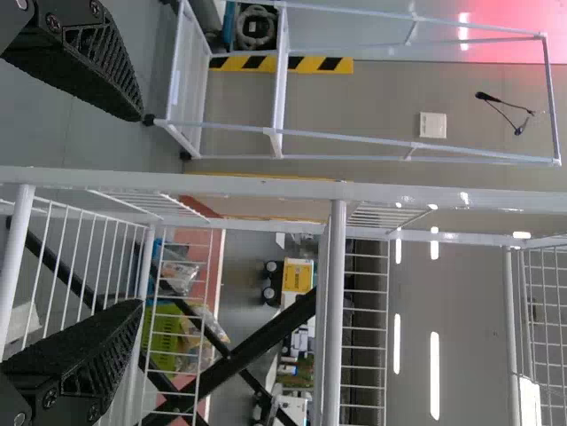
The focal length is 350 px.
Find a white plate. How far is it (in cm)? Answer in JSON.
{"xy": [433, 124], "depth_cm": 159.5}
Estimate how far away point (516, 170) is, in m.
1.518
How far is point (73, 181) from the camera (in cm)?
29.3
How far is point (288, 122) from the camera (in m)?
1.666
